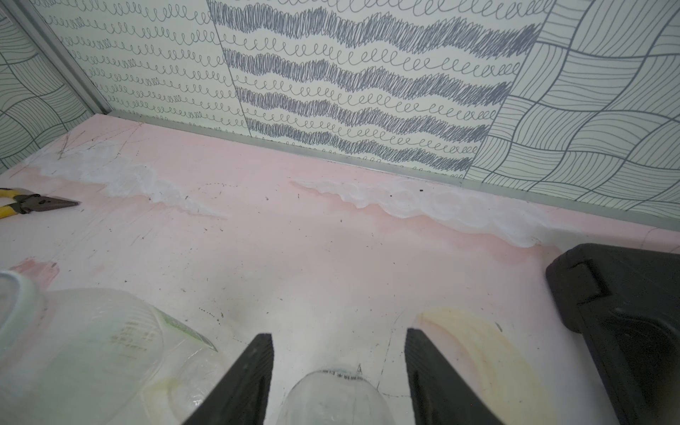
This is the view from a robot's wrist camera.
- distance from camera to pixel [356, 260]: 30.6 centimetres
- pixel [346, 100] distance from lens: 37.3 centimetres
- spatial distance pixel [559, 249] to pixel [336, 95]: 36.7 centimetres
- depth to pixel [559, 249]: 31.0 centimetres
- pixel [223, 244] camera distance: 32.4 centimetres
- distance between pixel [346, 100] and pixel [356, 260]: 23.0 centimetres
